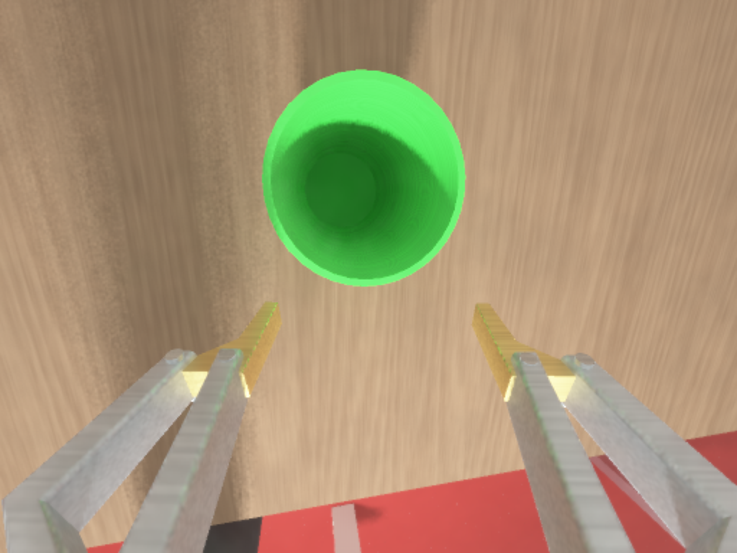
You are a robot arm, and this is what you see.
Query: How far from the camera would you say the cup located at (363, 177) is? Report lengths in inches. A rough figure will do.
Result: 9
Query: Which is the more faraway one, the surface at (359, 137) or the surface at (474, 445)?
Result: surface at (474, 445)
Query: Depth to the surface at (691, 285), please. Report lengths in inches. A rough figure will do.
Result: 12
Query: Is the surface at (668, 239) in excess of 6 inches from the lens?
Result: yes
